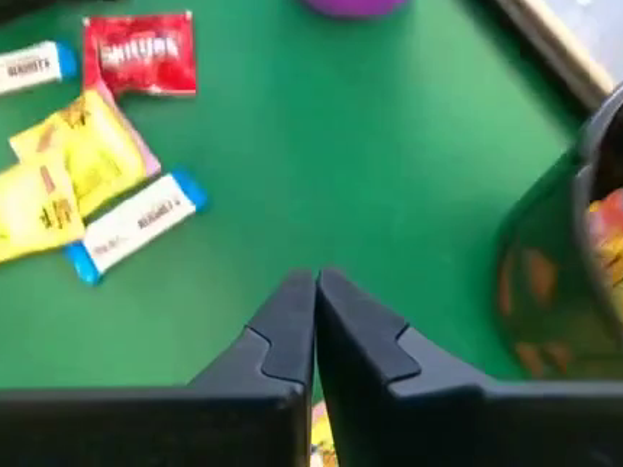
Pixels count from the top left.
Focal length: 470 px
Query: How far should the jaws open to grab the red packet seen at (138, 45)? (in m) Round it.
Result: 0.08 meters
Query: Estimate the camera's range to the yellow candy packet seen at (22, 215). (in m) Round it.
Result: 0.31 meters
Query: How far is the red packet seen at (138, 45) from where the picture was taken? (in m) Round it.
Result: 0.35 meters
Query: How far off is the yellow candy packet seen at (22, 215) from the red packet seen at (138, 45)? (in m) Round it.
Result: 0.15 meters
